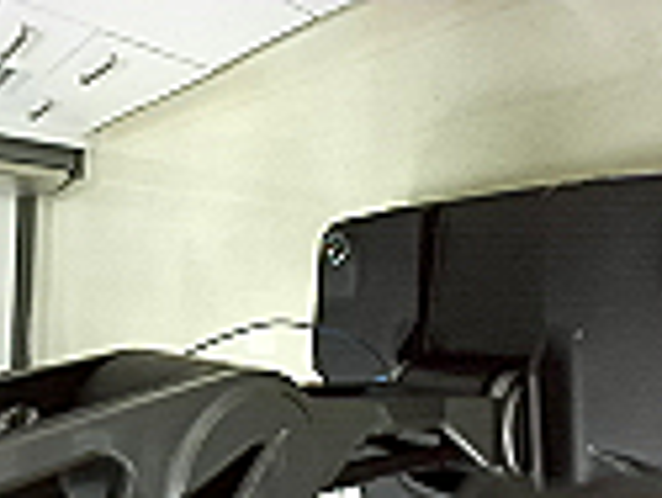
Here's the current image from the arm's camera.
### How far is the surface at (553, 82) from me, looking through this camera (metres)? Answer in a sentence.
Measured from the camera, the surface at (553, 82) is 0.877 m away.

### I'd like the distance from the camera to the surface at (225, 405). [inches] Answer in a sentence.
From the viewpoint of this photo, the surface at (225, 405) is 10.7 in away.

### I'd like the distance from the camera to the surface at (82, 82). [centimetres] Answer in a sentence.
In camera coordinates, the surface at (82, 82) has a depth of 172.0 cm.

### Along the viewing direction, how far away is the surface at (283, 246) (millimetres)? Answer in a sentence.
The camera is separated from the surface at (283, 246) by 1434 mm.

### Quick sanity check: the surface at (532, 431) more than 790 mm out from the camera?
No.

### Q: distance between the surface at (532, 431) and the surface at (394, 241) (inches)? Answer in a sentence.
Taking depth into account, the surface at (532, 431) and the surface at (394, 241) are 14.2 in apart.

